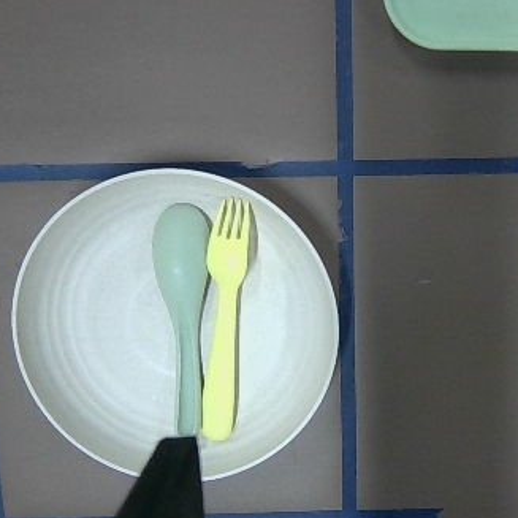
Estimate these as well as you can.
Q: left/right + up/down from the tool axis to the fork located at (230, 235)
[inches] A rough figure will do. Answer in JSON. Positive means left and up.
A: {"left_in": 4, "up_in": 0}
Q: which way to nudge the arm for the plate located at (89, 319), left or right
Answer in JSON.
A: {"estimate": "left"}
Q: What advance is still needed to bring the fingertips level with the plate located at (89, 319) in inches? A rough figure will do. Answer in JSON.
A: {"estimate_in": 12}
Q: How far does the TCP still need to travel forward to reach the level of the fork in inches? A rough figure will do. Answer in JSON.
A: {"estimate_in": 12}
